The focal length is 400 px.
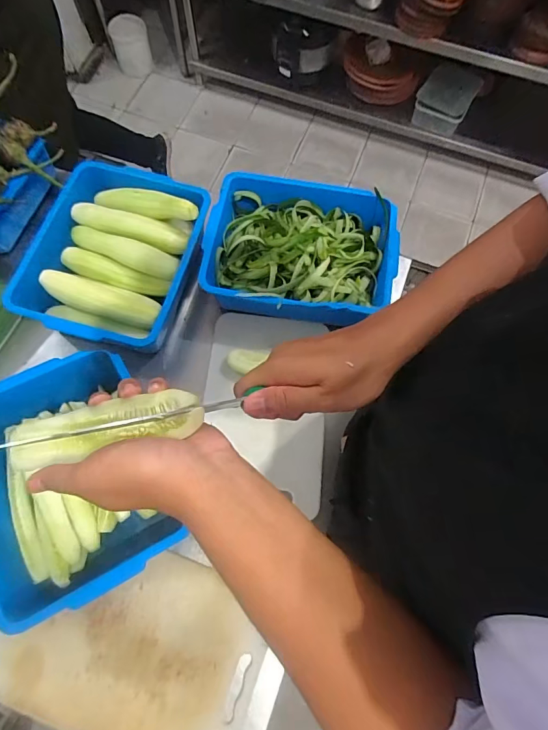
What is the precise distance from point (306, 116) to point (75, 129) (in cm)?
112.1

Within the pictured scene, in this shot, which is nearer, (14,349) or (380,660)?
(380,660)

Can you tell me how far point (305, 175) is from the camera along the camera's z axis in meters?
2.047

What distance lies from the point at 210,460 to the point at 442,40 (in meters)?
1.956

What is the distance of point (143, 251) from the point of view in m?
0.665

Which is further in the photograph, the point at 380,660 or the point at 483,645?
the point at 380,660

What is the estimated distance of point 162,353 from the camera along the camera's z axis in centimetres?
67.8

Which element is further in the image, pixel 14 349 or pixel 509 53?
pixel 509 53

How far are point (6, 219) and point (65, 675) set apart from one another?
70.7cm

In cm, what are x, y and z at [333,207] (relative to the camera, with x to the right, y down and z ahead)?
(10.4, -27.6, 70.7)

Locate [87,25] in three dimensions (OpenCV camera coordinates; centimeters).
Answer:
(-84.5, -154.1, 183.2)

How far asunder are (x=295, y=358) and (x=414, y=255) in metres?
1.774

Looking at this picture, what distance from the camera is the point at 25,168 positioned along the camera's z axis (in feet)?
2.186

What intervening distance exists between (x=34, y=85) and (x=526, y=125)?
1.958 meters

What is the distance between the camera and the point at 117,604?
54.4cm

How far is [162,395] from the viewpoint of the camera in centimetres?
30.6

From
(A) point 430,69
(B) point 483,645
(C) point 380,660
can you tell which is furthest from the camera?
(A) point 430,69

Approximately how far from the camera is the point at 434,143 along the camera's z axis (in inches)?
76.52

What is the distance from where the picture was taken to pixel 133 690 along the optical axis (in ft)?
1.683

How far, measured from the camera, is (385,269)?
0.650 meters

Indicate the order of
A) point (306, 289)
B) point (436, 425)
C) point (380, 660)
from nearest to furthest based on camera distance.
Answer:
point (380, 660), point (436, 425), point (306, 289)

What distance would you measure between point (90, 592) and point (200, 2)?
221.8 centimetres

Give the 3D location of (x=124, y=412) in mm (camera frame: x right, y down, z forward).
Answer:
(-117, 37, 316)
